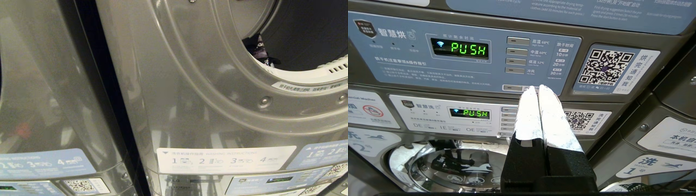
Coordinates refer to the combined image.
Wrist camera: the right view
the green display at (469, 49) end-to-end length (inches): 2.7
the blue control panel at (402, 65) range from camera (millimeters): 234
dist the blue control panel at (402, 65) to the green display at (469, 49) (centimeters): 9.8
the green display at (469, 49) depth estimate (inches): 8.6
